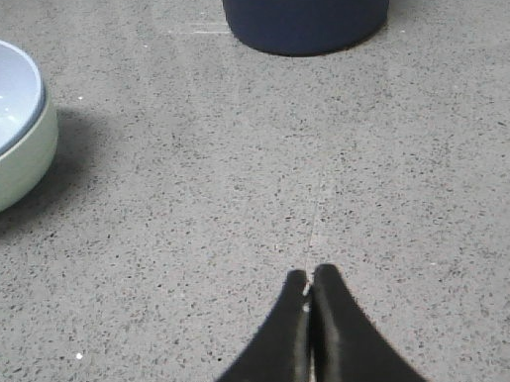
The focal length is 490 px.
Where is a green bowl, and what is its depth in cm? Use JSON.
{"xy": [24, 165], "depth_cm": 30.1}
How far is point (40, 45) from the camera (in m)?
0.48
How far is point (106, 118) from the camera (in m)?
0.39
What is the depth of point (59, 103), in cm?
41.1
